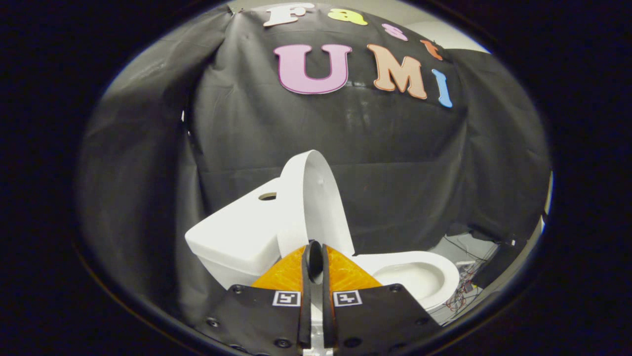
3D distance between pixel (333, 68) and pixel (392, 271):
0.87 m
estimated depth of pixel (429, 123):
0.64 m
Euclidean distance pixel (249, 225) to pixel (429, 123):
0.90 m
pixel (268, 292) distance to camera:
0.06 m
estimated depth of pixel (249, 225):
0.18 m
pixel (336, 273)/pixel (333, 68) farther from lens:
pixel (333, 68)
